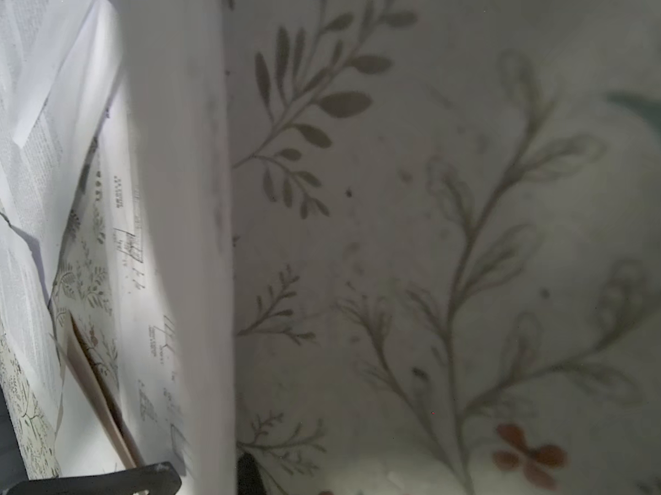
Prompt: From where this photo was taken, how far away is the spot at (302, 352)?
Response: Relative to the camera, the spot at (302, 352) sits at a depth of 113 millimeters.

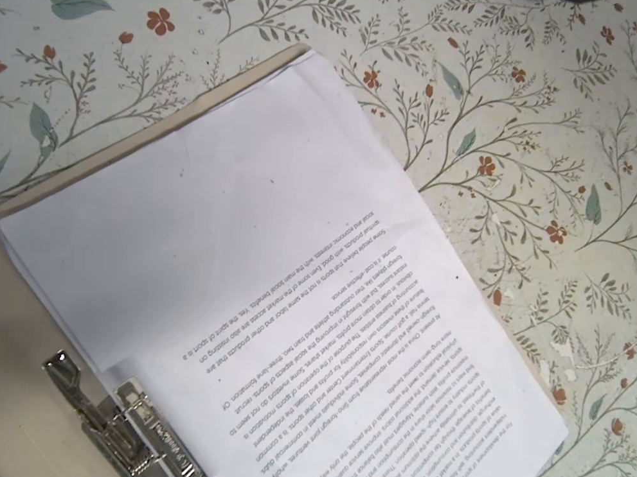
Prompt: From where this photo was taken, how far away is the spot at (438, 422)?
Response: Relative to the camera, the spot at (438, 422) sits at a depth of 268 millimeters.

